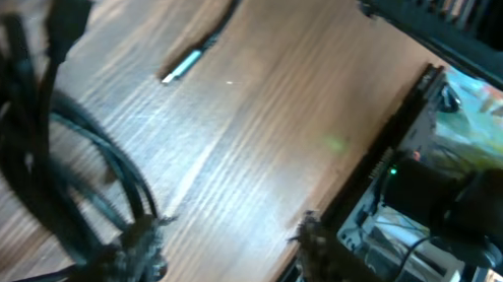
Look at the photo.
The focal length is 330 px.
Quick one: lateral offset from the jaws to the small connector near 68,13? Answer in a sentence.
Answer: Compared with the fingertips, the small connector near 68,13 sits off to the side by 8 cm to the left.
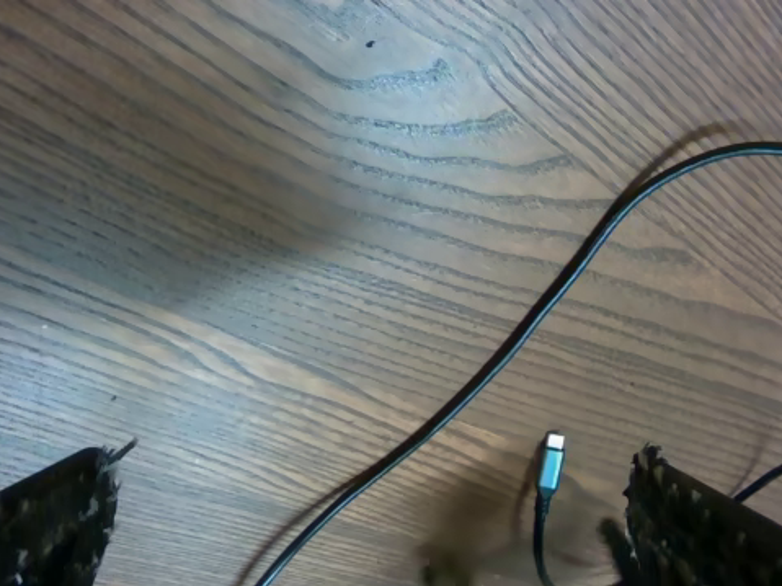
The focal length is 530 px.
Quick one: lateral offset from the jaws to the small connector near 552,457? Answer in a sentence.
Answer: Compared with the fingertips, the small connector near 552,457 sits off to the side by 9 cm to the right.
